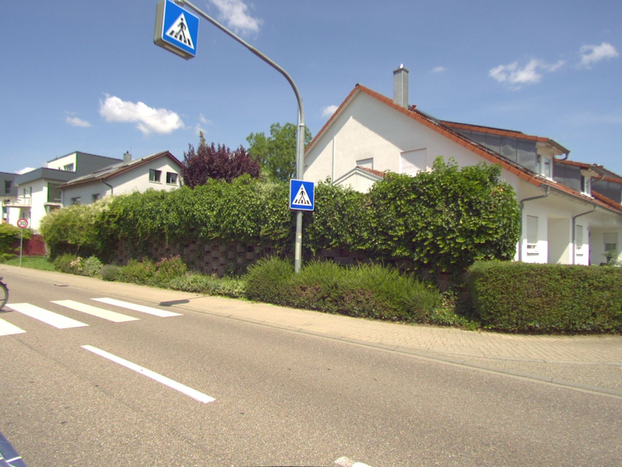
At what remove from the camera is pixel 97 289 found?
43.6 feet

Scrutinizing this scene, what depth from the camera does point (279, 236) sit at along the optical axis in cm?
1115

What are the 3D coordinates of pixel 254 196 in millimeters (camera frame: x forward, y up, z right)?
(11590, 1076, -1723)

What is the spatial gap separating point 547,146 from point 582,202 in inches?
212

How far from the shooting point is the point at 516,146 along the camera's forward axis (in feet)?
47.1

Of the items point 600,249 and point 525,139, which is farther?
point 600,249

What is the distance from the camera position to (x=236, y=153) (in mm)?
18546

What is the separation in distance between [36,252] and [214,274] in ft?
73.5

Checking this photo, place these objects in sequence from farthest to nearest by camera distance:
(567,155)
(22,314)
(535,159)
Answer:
1. (567,155)
2. (535,159)
3. (22,314)

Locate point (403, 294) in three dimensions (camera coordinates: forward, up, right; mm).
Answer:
(8182, -1218, 1911)

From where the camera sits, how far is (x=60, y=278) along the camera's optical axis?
17293 mm

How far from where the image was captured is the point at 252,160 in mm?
20122

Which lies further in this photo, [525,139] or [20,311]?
[525,139]

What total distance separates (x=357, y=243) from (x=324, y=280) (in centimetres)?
125

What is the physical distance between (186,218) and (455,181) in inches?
360

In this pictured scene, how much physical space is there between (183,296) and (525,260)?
881 cm

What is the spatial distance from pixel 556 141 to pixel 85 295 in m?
16.3

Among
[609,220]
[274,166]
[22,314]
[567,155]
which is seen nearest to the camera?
[22,314]

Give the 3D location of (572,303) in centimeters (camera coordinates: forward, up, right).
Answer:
(704, -119, 455)

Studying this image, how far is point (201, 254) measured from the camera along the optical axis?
1389 cm

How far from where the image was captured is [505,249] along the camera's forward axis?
815 centimetres

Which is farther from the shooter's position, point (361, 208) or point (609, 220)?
point (609, 220)

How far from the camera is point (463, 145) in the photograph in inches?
541
